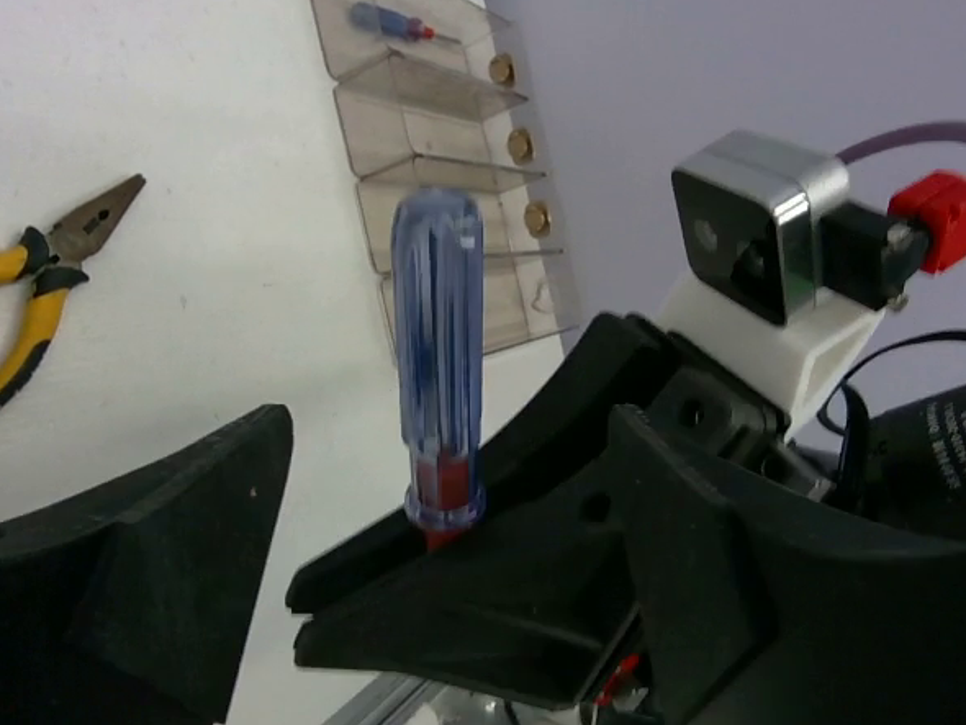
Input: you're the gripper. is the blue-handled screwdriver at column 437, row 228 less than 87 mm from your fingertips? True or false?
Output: true
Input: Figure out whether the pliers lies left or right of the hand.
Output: left
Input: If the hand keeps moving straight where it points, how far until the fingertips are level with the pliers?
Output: 137 mm
